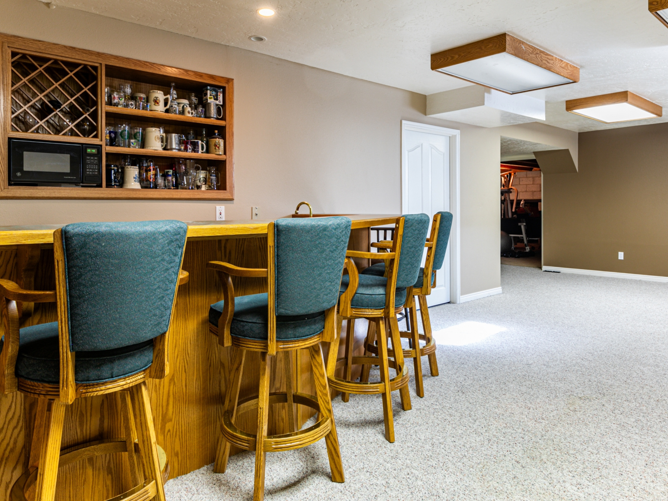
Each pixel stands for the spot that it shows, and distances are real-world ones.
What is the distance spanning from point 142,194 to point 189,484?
1.88 metres

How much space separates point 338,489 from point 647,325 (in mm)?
3909

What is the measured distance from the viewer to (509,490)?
1.78 m

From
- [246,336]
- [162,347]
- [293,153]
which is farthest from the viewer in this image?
[293,153]

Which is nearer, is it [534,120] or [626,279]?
[534,120]

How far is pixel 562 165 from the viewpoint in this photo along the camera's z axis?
25.2ft

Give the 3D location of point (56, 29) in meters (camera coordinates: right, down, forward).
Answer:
(-1.59, -1.26, 2.70)

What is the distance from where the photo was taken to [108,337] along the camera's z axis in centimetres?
119

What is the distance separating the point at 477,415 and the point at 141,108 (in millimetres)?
2783

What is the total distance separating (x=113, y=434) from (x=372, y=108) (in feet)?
11.8

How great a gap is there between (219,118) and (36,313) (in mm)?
2192

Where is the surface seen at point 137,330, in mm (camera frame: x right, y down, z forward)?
(-516, 211, 1237)

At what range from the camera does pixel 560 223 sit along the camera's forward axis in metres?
7.91

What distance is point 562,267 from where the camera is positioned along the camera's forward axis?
26.0ft

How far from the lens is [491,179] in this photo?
5797 mm

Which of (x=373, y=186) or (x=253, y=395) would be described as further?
(x=373, y=186)

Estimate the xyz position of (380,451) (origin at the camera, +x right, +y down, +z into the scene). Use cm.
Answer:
(21, 91, 208)

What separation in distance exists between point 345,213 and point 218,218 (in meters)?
1.18

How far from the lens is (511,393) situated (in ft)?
8.93

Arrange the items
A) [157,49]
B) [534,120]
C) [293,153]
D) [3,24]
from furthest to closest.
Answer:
[534,120] > [293,153] > [157,49] > [3,24]

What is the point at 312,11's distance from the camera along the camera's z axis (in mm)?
2822

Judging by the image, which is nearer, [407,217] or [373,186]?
[407,217]

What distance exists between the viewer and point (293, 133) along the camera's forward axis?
12.5 ft
